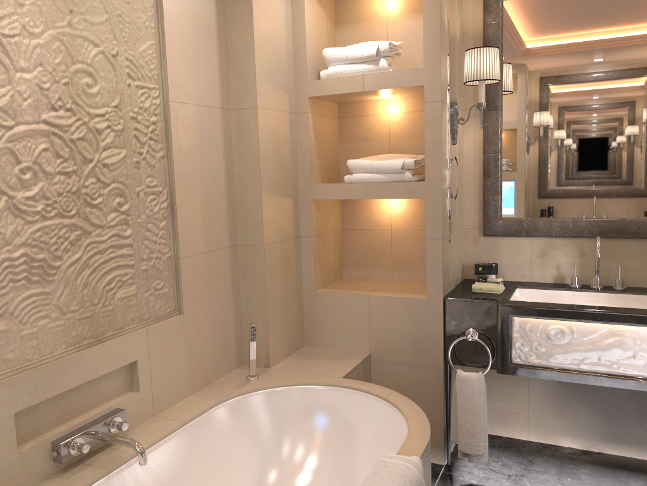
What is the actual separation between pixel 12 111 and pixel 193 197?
843 millimetres

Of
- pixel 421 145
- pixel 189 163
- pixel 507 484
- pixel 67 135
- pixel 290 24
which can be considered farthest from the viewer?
pixel 421 145

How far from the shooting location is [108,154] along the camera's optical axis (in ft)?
6.60

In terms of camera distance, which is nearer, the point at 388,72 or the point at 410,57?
the point at 388,72

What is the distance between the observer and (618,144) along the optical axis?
2.71 meters

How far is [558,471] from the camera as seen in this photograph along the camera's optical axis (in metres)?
2.70

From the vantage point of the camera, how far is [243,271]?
8.92 feet

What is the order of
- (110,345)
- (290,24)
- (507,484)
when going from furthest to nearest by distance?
1. (290,24)
2. (507,484)
3. (110,345)

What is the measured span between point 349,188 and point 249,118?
23.9 inches

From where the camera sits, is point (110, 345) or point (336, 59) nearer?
point (110, 345)

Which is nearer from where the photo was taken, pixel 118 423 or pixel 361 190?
pixel 118 423

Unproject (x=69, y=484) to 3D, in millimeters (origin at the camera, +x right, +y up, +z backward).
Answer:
(-791, -750, -1742)

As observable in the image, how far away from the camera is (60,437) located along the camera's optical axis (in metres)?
1.82

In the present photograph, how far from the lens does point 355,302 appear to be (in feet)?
9.49

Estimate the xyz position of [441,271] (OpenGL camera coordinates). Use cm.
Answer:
(57, -14, -268)

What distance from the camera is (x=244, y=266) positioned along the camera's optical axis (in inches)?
107

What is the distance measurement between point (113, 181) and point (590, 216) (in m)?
2.24

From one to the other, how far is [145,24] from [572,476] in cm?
274

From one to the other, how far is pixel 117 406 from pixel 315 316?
1.21 metres

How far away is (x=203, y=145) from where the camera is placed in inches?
96.8

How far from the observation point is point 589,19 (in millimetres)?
2695

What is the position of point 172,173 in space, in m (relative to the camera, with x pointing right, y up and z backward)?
(-0.62, 0.29, -2.30)

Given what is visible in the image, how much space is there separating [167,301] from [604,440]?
228cm
